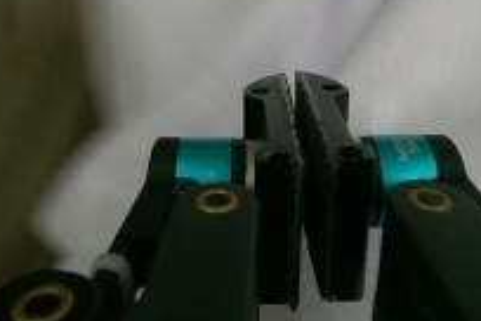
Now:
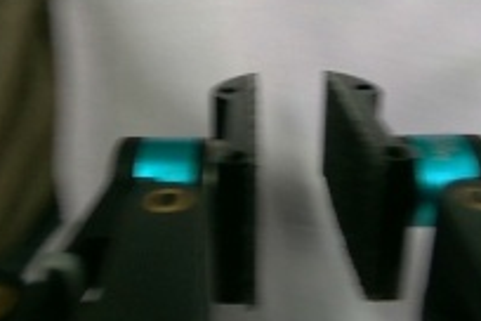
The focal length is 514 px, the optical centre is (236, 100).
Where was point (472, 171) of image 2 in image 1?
on the gripper
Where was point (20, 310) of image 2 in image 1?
on the gripper
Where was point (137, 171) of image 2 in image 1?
on the gripper
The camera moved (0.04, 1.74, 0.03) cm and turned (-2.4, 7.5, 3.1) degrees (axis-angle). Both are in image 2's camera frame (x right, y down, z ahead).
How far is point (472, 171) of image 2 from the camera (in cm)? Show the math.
Same point in image 1: it moves with the camera, so can't triangulate
Estimated depth ≈ 7.9 cm
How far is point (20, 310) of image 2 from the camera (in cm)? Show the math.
Same point in image 1: it moves with the camera, so can't triangulate
Estimated depth ≈ 5.5 cm
